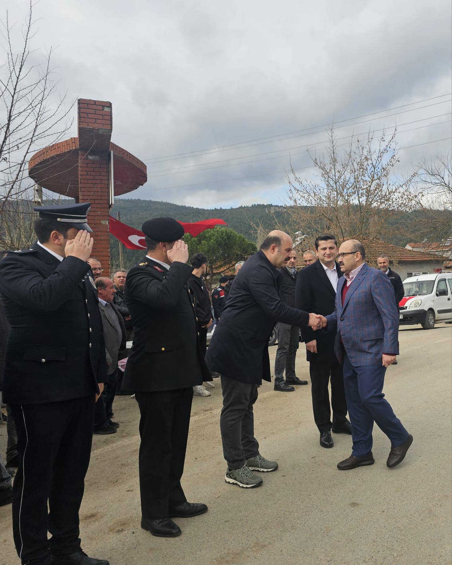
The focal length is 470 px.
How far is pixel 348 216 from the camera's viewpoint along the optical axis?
22344 mm

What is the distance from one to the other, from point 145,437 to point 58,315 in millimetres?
1131

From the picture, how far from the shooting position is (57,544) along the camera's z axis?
273 centimetres

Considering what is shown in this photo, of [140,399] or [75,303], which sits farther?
[140,399]

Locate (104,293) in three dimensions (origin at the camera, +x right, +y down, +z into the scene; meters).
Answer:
(-1.52, 0.14, 5.83)

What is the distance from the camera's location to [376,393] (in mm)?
4184

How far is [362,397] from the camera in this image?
4.23 metres

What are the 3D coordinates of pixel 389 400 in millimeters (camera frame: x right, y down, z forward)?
(2233, 1605, 6352)

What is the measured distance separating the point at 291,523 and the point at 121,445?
2551mm

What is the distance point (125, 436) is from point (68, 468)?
9.52 feet

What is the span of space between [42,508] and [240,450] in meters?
1.83

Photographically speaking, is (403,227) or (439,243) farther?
(439,243)

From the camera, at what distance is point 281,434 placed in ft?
17.2

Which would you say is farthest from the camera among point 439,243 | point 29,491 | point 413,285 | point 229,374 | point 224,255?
point 224,255

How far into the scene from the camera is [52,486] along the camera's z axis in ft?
9.05

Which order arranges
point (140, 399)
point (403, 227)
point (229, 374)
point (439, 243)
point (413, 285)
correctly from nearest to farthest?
point (140, 399)
point (229, 374)
point (413, 285)
point (403, 227)
point (439, 243)

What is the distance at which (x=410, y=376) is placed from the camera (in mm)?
7828

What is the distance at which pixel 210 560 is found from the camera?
112 inches

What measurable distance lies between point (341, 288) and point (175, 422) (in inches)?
86.1

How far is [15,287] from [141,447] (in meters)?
1.46

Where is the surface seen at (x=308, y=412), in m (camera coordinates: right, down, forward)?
(1.06, 1.68, 6.03)

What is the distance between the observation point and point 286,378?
796 centimetres

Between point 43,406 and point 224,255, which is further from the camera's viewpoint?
point 224,255
